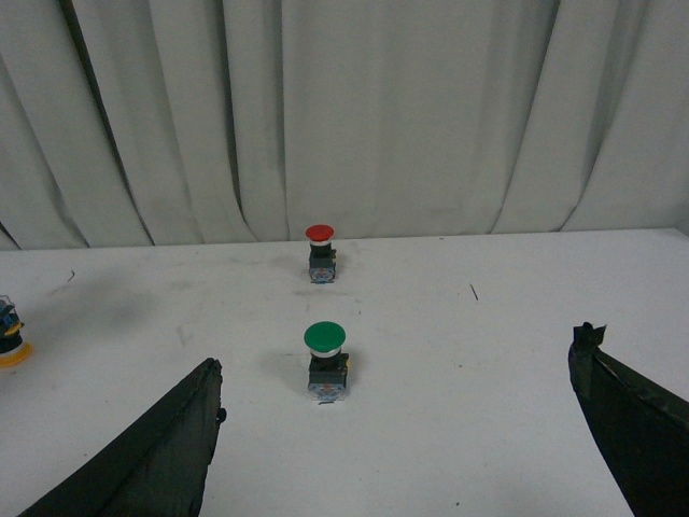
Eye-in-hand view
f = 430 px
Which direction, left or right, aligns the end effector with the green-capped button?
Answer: left
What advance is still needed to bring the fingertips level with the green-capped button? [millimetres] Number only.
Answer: 230
